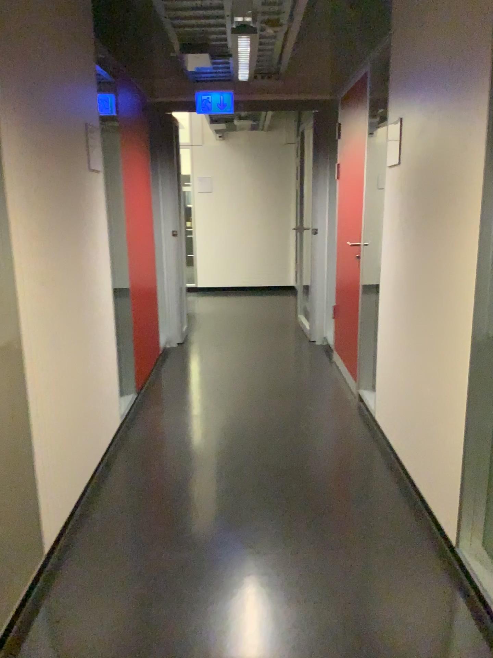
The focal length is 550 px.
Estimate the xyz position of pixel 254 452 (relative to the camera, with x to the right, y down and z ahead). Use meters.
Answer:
(0.05, 0.71, 2.98)

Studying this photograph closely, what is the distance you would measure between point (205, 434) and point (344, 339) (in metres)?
1.24

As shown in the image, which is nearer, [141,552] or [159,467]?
[141,552]

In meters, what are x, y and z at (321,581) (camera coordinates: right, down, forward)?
(0.27, 0.93, 1.95)

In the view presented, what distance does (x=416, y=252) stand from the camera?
7.75 ft

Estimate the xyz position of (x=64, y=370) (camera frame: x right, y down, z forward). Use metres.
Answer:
(-0.75, 0.20, 2.25)

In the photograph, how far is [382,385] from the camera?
2.84m

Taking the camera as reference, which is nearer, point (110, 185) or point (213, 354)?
point (110, 185)

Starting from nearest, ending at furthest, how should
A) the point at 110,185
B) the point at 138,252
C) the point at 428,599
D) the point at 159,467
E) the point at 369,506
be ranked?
the point at 428,599 < the point at 369,506 < the point at 159,467 < the point at 110,185 < the point at 138,252

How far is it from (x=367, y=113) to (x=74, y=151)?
6.17 ft

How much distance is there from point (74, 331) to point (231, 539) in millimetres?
1106

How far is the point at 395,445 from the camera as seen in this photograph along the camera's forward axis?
8.95 ft

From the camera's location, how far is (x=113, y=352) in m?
3.15

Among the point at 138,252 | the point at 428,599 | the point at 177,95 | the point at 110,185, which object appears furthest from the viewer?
the point at 177,95

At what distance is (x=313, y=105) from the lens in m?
4.89

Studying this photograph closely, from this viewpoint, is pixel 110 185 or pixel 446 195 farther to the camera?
pixel 110 185

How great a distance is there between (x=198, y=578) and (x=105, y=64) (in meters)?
2.64

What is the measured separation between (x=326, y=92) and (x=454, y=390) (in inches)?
139

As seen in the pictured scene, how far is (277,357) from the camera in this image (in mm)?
4828

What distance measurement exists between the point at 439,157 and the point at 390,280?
2.91ft

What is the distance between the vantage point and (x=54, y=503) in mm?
2094

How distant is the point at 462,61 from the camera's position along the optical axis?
1808 mm

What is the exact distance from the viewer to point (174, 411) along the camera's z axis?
3.60m
